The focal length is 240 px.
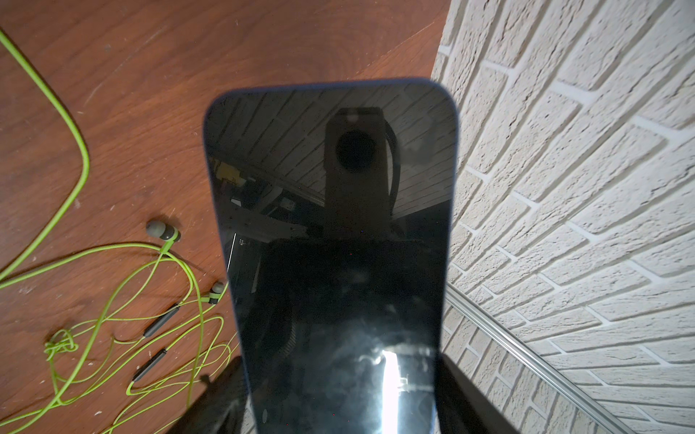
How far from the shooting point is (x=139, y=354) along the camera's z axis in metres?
0.259

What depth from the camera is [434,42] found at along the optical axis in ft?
1.206

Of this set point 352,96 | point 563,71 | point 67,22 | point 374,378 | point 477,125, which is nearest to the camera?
point 352,96

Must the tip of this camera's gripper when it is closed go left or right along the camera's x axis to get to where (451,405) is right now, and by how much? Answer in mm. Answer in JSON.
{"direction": "right", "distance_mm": 34}

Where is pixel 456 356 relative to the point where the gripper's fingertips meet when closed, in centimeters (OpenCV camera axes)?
(33.0, 30.9, 60.5)

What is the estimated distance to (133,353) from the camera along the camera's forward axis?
0.252 metres

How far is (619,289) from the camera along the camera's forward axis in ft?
1.413

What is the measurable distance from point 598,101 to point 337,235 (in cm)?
42.3

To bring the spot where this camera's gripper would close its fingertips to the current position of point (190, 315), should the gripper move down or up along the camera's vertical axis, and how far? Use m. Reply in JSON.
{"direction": "down", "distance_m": 0.051}

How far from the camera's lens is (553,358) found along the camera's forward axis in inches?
26.77

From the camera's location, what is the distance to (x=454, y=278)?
75.7 cm

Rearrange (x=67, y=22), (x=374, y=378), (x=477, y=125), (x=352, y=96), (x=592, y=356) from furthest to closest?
1. (x=592, y=356)
2. (x=477, y=125)
3. (x=67, y=22)
4. (x=374, y=378)
5. (x=352, y=96)

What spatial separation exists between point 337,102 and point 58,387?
12.65 inches

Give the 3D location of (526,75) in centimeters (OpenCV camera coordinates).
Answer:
(25.3, -19.2, 33.4)

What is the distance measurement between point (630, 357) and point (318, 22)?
81.0cm

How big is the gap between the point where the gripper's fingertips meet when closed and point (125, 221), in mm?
181

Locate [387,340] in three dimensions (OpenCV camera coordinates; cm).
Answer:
(1.5, 3.5, 7.8)

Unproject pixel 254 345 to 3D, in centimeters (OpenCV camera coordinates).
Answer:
(-2.9, 3.8, 8.1)

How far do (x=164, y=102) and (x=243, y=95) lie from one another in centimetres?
13.0

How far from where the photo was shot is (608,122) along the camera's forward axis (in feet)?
1.013

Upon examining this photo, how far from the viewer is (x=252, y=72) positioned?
0.601 ft

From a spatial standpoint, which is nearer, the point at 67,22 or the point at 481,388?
the point at 67,22

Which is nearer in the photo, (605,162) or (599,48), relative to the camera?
(599,48)

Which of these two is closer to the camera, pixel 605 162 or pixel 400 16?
pixel 400 16

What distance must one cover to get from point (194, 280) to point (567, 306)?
712 mm

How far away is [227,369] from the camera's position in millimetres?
84
